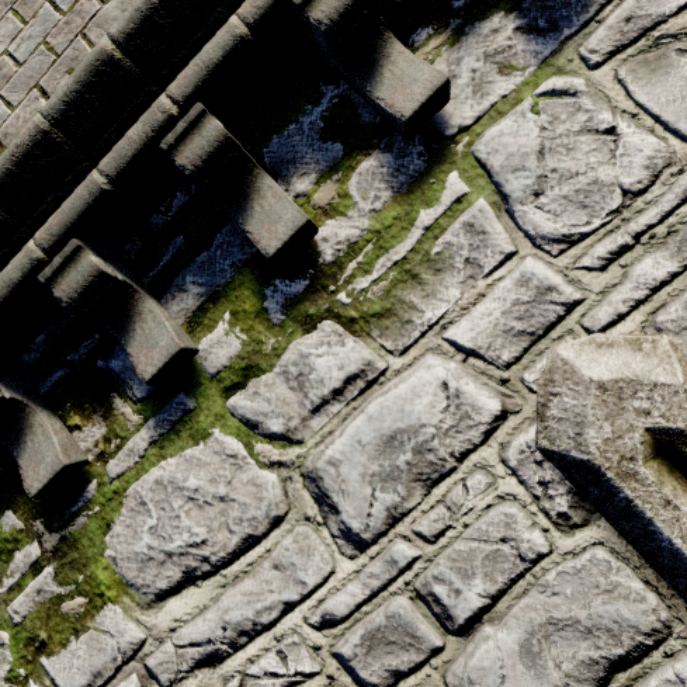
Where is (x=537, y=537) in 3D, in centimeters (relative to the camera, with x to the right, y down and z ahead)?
(98, 98, 229)

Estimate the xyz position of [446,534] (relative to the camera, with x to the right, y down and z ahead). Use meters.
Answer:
(0.54, 1.00, 2.37)

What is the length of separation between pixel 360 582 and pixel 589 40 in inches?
122

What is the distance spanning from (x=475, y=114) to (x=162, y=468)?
8.84 ft

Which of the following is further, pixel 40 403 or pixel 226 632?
pixel 40 403

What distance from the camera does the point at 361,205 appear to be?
2.53 m

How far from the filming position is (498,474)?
7.65 ft

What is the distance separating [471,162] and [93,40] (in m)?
2.09

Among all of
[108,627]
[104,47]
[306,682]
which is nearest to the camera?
[104,47]

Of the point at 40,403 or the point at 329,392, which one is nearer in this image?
the point at 329,392

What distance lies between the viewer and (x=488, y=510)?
2335mm

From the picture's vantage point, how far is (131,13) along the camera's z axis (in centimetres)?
224

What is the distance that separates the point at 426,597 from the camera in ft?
7.79

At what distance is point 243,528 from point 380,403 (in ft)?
3.52

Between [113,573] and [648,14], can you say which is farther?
[113,573]

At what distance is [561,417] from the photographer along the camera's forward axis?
2224mm

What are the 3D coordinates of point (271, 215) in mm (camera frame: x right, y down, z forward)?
(-394, -706, 2477)

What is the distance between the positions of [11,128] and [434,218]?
7.69 ft

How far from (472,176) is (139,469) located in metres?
2.56

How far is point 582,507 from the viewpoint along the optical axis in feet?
7.39

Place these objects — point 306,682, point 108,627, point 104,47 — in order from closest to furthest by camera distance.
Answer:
point 104,47
point 306,682
point 108,627

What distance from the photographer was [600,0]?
7.65 feet

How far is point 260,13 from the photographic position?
7.41ft
